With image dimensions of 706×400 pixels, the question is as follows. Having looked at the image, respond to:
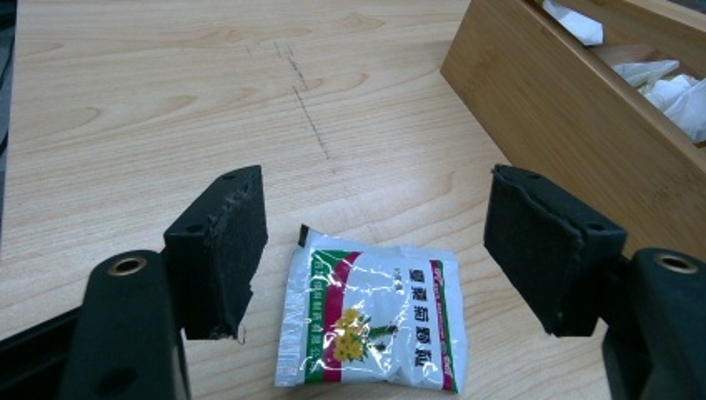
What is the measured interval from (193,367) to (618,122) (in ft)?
0.709

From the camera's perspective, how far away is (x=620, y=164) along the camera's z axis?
17.4 centimetres

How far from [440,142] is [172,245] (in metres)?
0.192

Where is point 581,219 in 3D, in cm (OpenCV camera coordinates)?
(4.8, 0.4, 7.5)

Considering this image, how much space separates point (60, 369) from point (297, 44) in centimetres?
24.9

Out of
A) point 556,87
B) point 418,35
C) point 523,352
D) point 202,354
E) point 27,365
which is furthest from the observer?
point 418,35

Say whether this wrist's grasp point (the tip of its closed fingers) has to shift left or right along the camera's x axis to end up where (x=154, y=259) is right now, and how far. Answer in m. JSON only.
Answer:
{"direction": "left", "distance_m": 0.050}

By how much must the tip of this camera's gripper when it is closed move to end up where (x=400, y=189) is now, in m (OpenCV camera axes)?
(0.017, -0.008, 0.095)

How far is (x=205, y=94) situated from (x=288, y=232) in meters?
0.109

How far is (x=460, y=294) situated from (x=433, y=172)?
0.077 metres

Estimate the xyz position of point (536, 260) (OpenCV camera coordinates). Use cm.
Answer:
(4.3, 1.4, 8.4)

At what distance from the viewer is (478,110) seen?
9.83 inches

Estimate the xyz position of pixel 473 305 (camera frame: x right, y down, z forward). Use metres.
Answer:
(0.059, 0.051, 0.176)

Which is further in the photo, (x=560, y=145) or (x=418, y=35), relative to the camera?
(x=418, y=35)

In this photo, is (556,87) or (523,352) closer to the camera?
(523,352)

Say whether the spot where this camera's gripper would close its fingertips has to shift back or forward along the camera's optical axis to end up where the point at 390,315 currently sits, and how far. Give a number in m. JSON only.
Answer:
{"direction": "forward", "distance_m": 0.042}

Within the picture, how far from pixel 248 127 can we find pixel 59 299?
121mm

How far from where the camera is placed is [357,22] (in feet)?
0.966

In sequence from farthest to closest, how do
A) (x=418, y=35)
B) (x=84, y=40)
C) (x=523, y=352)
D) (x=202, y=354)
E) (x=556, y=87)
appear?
(x=418, y=35) → (x=84, y=40) → (x=556, y=87) → (x=523, y=352) → (x=202, y=354)

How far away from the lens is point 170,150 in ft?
0.637

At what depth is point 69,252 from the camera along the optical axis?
15.6 cm

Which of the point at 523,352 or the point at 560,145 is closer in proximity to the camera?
the point at 523,352

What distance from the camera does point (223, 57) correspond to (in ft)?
0.797

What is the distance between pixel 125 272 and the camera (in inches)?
2.71

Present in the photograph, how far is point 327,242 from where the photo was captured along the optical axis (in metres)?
0.175

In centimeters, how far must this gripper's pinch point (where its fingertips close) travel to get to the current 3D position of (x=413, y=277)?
6.7

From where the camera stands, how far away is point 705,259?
0.499 feet
